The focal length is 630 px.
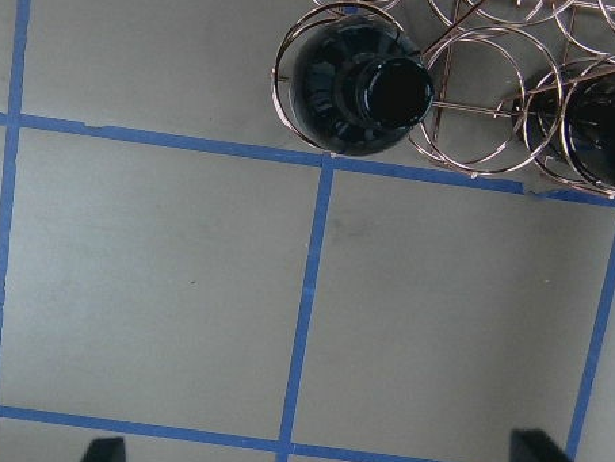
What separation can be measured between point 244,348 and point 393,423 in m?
0.139

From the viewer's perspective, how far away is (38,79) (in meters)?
0.462

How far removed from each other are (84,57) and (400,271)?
29.6cm

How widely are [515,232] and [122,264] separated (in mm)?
312

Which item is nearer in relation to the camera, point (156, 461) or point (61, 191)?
point (61, 191)

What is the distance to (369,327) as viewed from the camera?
51.2cm

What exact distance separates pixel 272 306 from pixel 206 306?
0.175 feet

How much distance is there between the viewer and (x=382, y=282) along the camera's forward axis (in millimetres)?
507

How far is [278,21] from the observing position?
46.6 centimetres

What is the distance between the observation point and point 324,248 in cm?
49.9

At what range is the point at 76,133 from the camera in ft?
1.546

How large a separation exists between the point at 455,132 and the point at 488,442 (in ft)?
0.851

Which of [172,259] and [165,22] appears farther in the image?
[172,259]

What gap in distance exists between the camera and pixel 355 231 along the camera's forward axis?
19.60 inches

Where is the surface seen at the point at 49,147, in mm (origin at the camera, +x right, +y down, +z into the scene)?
(-199, -65, 472)

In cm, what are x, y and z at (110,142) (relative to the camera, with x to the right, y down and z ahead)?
(-15.2, -6.8, 47.4)

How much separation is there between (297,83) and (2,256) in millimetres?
303

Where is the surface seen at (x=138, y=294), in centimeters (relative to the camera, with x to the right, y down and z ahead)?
(-13.5, 5.1, 49.7)

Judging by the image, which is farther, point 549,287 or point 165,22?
point 549,287

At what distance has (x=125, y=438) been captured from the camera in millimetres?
518

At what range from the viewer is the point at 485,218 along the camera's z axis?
19.77 inches
